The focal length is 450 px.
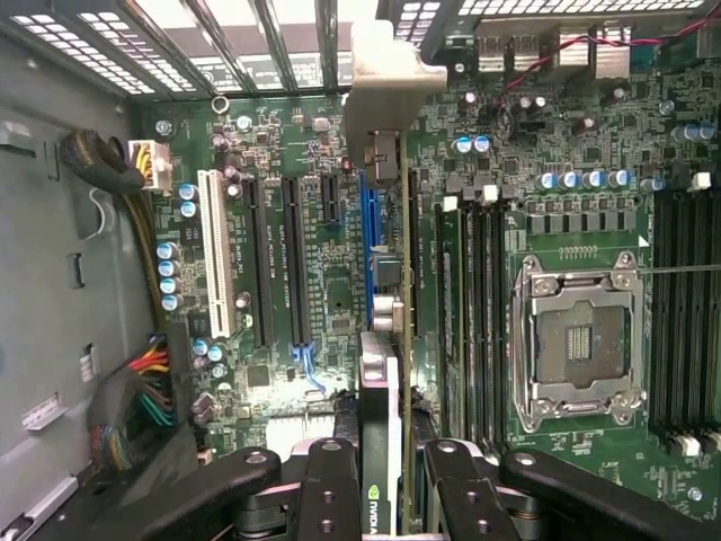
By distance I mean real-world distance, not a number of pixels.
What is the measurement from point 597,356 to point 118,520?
0.821 feet

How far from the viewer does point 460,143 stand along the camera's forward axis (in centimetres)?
22.9

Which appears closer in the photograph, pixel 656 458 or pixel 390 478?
pixel 390 478

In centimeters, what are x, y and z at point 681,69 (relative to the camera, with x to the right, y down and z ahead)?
(17.1, -11.0, 23.3)

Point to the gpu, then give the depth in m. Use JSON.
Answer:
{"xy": [380, 428], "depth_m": 0.130}

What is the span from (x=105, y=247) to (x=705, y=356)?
327 millimetres

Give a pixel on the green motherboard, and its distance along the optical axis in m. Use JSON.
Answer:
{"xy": [334, 282], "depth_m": 0.243}

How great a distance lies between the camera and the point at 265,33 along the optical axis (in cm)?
15.9

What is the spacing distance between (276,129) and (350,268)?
0.275 ft

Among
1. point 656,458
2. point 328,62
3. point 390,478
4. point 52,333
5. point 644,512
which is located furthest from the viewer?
point 656,458

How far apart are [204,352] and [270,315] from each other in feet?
0.13

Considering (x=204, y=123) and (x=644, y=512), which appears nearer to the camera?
(x=644, y=512)

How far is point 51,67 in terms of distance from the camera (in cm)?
16.7

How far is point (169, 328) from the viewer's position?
23.0cm

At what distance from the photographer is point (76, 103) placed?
0.18m

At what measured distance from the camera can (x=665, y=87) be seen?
24.0cm

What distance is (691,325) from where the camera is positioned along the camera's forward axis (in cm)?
25.1

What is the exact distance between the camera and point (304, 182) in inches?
9.31

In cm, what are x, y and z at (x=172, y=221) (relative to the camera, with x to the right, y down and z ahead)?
(-9.9, -2.9, 23.5)
